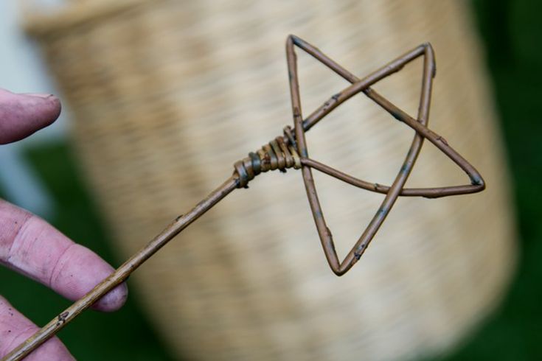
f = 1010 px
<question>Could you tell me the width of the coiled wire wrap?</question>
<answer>about 1.1 cm</answer>
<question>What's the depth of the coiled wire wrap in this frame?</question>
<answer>about 41.4 cm</answer>
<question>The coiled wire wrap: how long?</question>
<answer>about 2.7 cm</answer>
